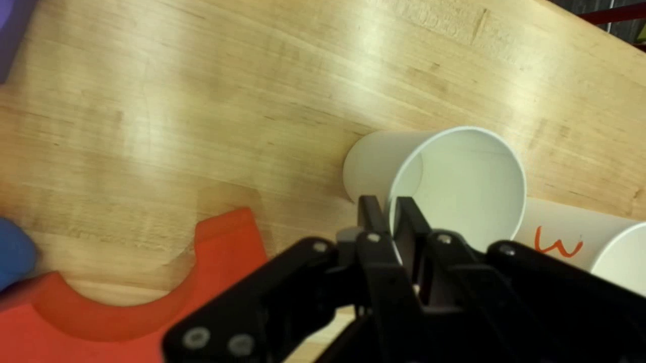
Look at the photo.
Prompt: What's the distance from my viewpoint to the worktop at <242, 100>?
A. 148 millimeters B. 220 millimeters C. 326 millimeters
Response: B

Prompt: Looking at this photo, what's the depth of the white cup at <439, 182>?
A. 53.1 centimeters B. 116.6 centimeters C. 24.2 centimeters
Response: C

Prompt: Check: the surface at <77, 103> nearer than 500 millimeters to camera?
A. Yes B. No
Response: A

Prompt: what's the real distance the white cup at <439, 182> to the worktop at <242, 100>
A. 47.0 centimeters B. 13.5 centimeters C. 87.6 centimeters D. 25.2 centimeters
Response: B

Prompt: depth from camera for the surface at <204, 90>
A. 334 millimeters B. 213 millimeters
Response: B

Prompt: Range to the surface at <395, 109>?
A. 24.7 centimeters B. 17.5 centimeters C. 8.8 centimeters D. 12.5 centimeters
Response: A

